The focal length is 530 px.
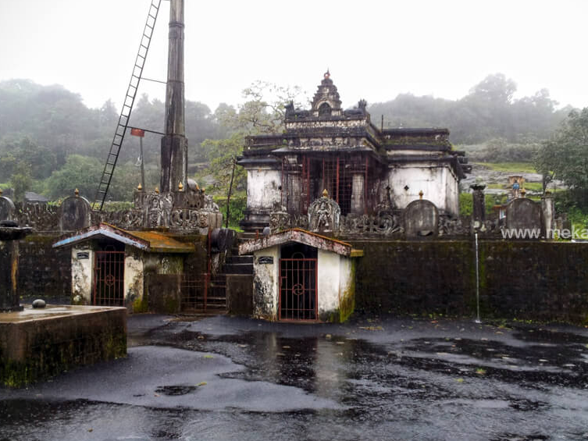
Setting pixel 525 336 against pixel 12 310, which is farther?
pixel 525 336

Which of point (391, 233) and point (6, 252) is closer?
point (6, 252)

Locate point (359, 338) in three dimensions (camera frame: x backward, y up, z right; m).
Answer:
(-11.23, -2.53, 1.41)

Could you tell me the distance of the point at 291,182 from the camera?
967 inches

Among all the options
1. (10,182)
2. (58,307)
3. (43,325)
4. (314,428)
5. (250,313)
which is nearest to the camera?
(314,428)

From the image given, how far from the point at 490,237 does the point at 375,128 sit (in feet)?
40.6

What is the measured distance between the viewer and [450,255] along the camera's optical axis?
46.7ft

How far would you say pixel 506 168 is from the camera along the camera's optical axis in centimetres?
5345

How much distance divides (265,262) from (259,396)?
664 centimetres

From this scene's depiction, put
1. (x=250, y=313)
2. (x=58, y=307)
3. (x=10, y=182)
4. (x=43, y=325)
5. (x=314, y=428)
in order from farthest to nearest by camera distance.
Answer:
(x=10, y=182)
(x=250, y=313)
(x=58, y=307)
(x=43, y=325)
(x=314, y=428)

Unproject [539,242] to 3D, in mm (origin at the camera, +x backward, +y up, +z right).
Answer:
(-13471, -569, 6439)

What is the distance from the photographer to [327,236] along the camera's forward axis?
1568 cm

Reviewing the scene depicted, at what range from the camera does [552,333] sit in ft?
38.7

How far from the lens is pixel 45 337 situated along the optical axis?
26.0ft

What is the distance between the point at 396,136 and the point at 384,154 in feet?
4.85

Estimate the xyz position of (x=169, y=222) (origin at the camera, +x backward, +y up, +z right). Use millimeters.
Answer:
(-16956, -78, -3903)

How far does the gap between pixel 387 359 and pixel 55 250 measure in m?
13.1

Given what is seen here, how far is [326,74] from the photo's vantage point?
82.8 ft

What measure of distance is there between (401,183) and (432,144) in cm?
235

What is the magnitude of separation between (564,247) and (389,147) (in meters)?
13.0

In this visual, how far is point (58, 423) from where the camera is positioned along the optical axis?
6.08 meters

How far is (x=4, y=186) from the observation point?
56.4m

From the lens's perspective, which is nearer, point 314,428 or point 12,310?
point 314,428
